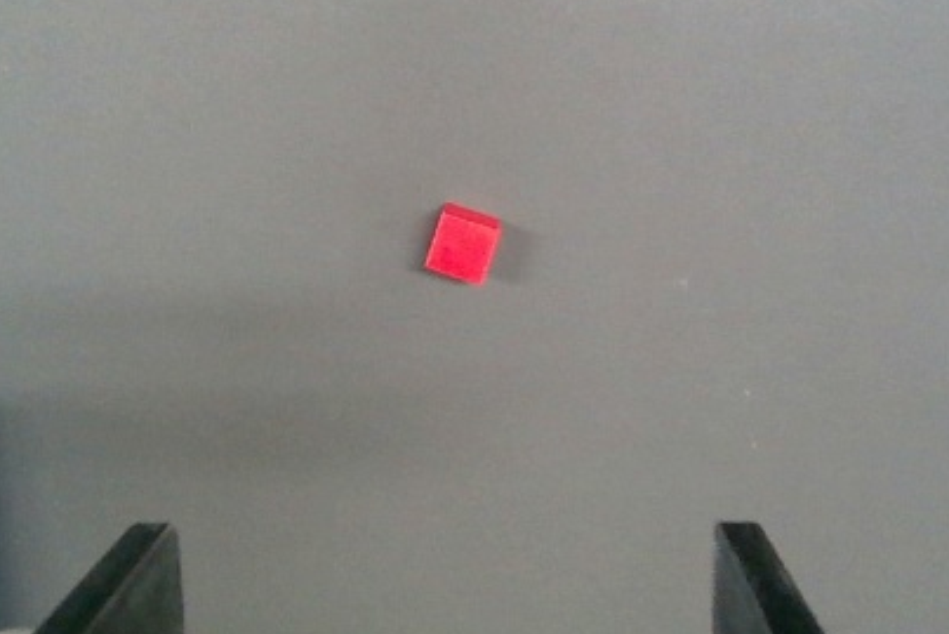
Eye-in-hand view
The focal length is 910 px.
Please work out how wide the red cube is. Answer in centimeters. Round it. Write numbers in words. four centimetres
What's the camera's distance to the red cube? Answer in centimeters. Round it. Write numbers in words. fifty-five centimetres
